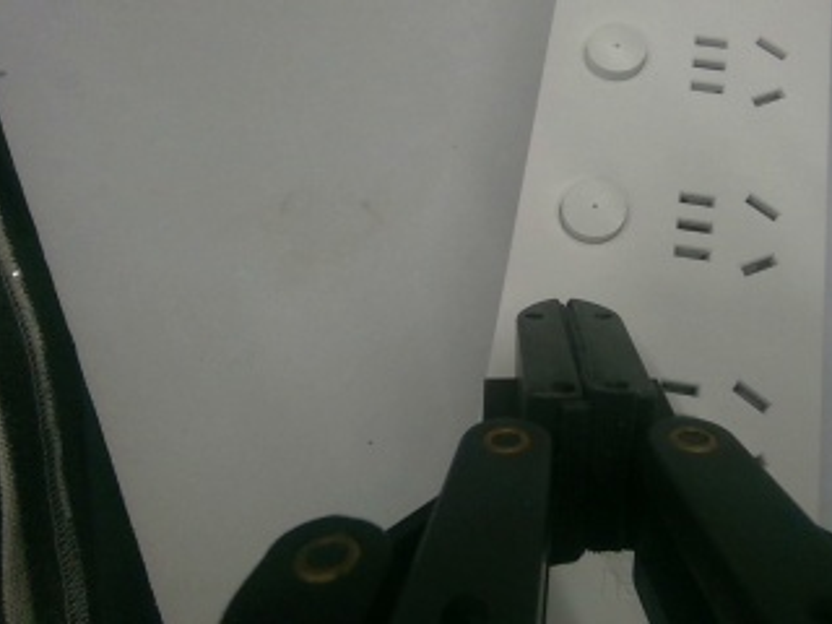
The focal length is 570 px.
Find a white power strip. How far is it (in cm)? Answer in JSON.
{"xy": [672, 227], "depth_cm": 12.1}
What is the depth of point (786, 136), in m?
0.13
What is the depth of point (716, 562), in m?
0.05
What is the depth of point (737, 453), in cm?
6.7
